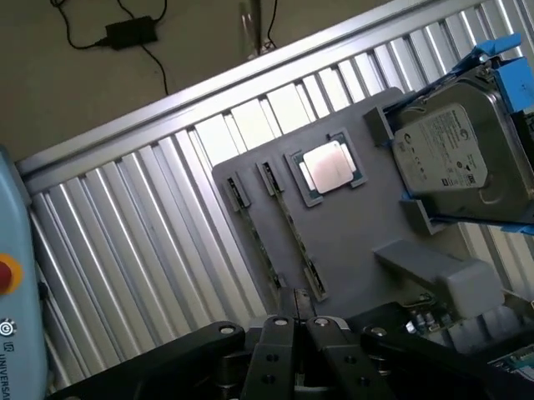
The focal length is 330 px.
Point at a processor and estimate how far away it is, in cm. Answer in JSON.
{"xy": [327, 167], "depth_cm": 31.3}
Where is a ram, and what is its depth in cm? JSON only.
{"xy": [290, 228], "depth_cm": 32.7}
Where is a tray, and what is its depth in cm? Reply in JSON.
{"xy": [350, 225], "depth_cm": 32.8}
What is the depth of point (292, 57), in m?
0.331
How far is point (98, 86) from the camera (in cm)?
115.0
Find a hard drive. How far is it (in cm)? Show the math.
Pixel: (450, 155)
Opposite edges: (437, 89), (502, 222)
Size in pixels = sqrt((502 - 437)^2 + (222 - 89)^2) = 148 px
True size: about 10.0 cm
Distance from the camera = focal length * true size / size in pixels = 330 * 10.0 / 148 = 22.3 cm
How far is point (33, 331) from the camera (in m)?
0.295
